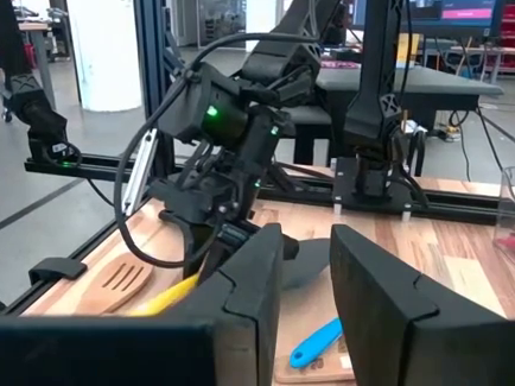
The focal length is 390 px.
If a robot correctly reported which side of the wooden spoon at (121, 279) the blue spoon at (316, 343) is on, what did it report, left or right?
Right.

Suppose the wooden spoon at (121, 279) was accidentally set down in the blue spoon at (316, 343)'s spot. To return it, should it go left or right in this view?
Left.

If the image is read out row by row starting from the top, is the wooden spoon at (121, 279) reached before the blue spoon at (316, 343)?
Yes.

